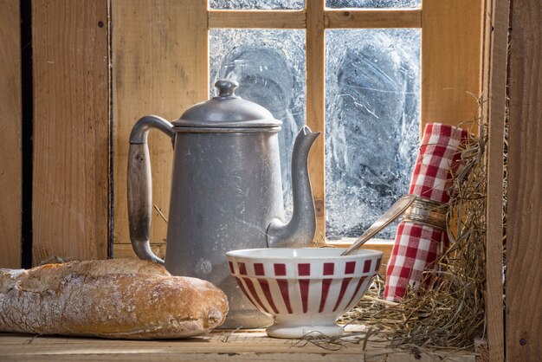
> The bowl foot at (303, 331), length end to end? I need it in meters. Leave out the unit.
0.073
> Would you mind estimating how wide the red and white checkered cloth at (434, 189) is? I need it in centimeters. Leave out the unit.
5.4
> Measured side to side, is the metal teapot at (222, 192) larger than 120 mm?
yes
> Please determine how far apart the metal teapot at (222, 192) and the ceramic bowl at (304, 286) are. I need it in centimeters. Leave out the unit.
13.8
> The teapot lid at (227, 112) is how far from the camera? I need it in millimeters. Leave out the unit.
1328
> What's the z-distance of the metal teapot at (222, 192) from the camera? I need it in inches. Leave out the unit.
52.3
